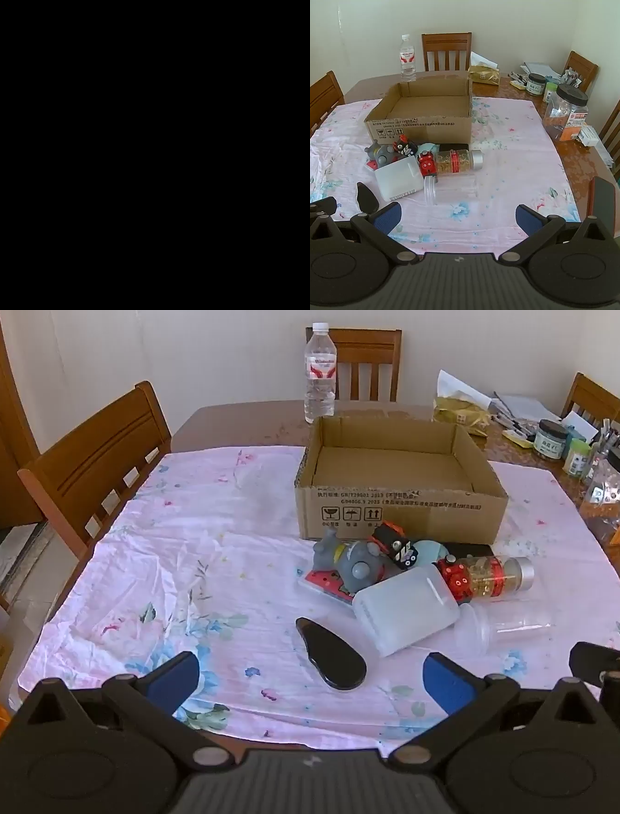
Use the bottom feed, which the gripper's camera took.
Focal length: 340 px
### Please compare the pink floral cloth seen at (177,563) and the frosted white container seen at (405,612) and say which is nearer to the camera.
frosted white container

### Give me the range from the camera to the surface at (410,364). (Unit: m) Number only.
1.243

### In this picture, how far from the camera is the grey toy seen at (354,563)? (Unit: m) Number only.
0.325

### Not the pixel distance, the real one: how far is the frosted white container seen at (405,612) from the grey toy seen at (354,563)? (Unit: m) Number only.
0.070

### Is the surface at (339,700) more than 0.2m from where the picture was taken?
yes

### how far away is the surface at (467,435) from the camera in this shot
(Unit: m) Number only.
0.483

